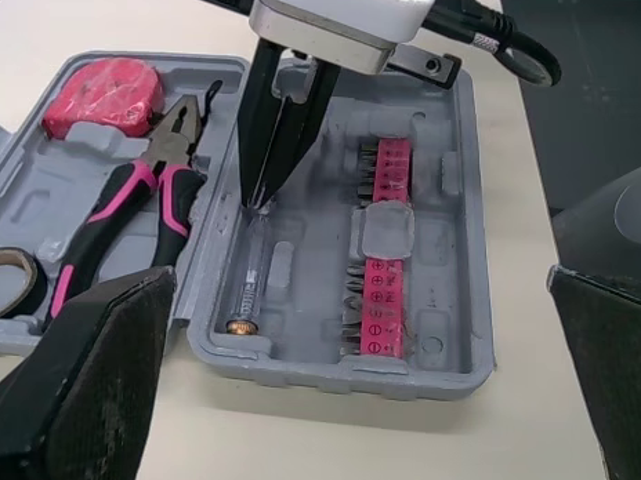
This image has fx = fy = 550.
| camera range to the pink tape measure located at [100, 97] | 31.5 cm |
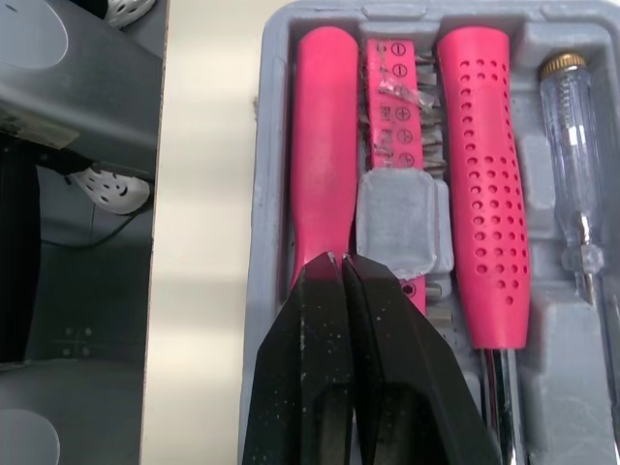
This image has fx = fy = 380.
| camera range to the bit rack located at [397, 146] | 11.9 cm |
